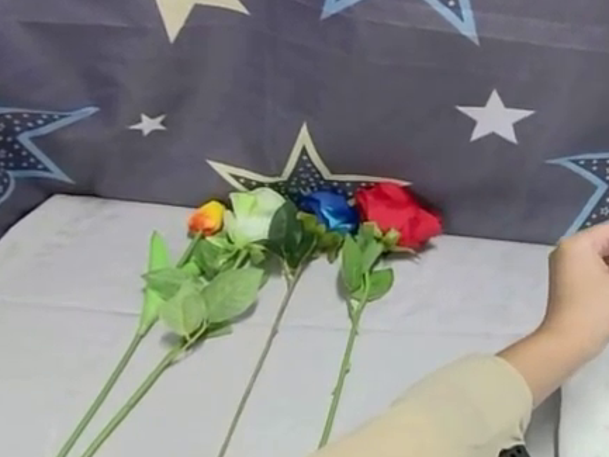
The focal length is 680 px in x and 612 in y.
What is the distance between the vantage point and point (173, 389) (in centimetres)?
57.4

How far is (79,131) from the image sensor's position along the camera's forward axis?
69.2 cm

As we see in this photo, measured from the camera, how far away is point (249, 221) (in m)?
0.656

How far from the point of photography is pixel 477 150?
59.6 cm

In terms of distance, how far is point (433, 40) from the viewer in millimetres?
501

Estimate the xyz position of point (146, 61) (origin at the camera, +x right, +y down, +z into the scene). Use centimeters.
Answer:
(-13.3, -16.2, 62.3)

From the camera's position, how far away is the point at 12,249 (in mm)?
712

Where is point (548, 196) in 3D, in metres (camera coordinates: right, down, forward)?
(0.235, -0.033, 0.627)

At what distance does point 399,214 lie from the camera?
25.09 inches

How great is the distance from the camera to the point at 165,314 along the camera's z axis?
1.957ft

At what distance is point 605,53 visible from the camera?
1.509 ft

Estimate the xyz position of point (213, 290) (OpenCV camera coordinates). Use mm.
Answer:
(-72, 56, 606)
